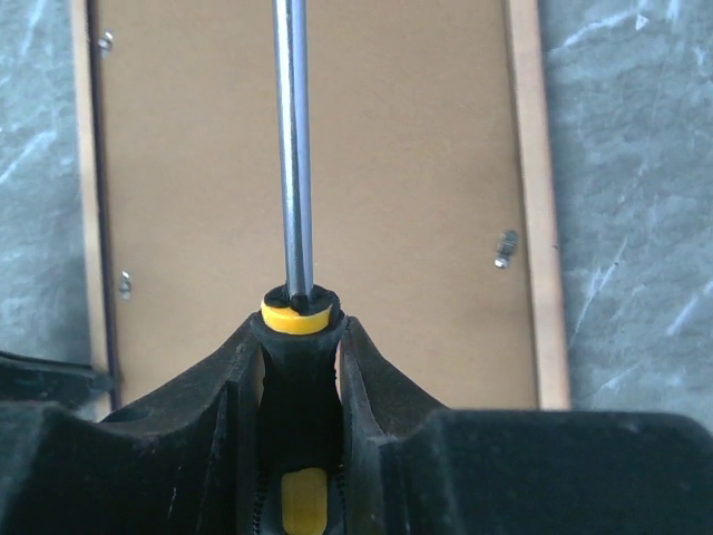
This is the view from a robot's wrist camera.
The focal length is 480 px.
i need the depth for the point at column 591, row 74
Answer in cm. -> roughly 29.1 centimetres
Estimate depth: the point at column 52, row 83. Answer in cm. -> roughly 39.3 centimetres
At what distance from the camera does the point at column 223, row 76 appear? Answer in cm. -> roughly 34.7 centimetres
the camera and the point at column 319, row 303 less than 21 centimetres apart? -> yes
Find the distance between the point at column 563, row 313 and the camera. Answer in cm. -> roughly 29.5 centimetres
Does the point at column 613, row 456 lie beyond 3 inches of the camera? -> no
